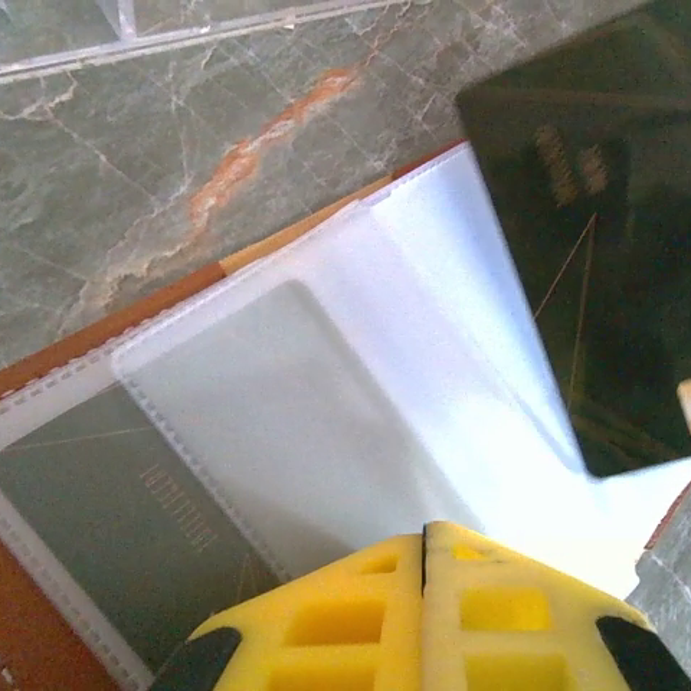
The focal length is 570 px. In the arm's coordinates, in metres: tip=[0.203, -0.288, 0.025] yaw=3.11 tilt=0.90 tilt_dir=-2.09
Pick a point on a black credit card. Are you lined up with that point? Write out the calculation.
Black credit card: at (635, 245)
Going straight down, the gripper lands at: (395, 554)
Offset right in the picture: about 0.033 m
Offset up in the picture: about 0.056 m
Picture right, in the arm's axes = (cos(yaw), sin(yaw)) = (cos(3.11), sin(3.11)) = (-1.000, 0.032)
Picture up, in the arm's axes = (-sin(yaw), cos(yaw)) = (-0.032, -1.000)
Move = offset right * picture right + offset up * picture up = 0.033 * (-1.000, 0.032) + 0.056 * (-0.032, -1.000) = (-0.035, -0.055) m
New position = tip + move = (0.203, -0.288) + (-0.035, -0.055) = (0.168, -0.343) m
Distance to move = sqrt((-0.035)^2 + (-0.055)^2) = 0.065 m
Lined up (within 0.02 m)? 0.065 >= 0.02, so no
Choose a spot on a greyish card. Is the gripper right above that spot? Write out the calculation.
Greyish card: at (102, 497)
Going straight down, the gripper lands at: (395, 554)
Offset right in the picture: about -0.049 m
Offset up in the picture: about 0.009 m
Picture right, in the arm's axes = (cos(yaw), sin(yaw)) = (cos(3.11), sin(3.11)) = (-1.000, 0.032)
Picture up, in the arm's axes = (-sin(yaw), cos(yaw)) = (-0.032, -1.000)
Move = offset right * picture right + offset up * picture up = -0.049 * (-1.000, 0.032) + 0.009 * (-0.032, -1.000) = (0.049, -0.011) m
New position = tip + move = (0.203, -0.288) + (0.049, -0.011) = (0.252, -0.299) m
Distance to move = sqrt(0.049^2 + (-0.011)^2) = 0.050 m
Lined up (within 0.02 m)? 0.050 >= 0.02, so no
